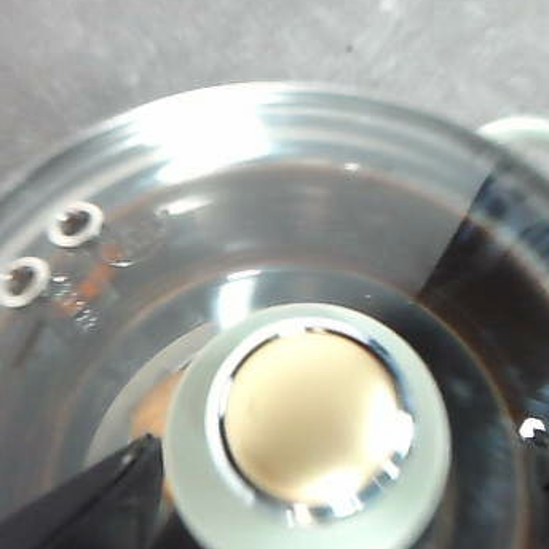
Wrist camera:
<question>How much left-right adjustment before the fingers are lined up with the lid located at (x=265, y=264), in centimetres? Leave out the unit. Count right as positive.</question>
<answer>-3.0</answer>
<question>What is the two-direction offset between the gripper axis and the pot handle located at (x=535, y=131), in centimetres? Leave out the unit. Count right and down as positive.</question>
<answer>+7.2, -3.9</answer>
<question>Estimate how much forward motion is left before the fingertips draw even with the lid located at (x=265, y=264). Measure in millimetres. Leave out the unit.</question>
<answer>154</answer>
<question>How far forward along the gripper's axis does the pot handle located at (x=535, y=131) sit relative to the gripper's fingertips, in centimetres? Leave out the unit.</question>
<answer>16.2</answer>
